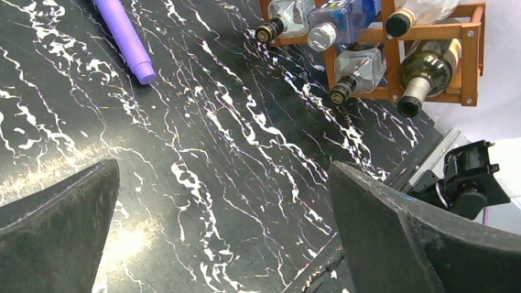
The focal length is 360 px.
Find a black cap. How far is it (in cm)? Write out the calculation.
Position in the image: (397, 26)
Edge pixels: (390, 16), (406, 32)
Span in the image = √((406 − 390)² + (32 − 16)²) = 23 px
Physical span ≈ 2.9 cm
Depth = focal length × physical span ÷ span in the image = 360 × 2.9 ÷ 23 = 45.4 cm
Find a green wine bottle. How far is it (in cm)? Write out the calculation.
Position in the image: (428, 68)
Edge pixels: (402, 63), (447, 85)
Span in the image = √((447 − 402)² + (85 − 63)²) = 50 px
Physical span ≈ 7.1 cm
Depth = focal length × physical span ÷ span in the image = 360 × 7.1 ÷ 50 = 51.1 cm
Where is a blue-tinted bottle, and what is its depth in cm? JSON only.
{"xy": [337, 22], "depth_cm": 49.9}
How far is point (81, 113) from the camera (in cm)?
44.8
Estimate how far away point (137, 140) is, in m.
0.46
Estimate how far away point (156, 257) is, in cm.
38.6
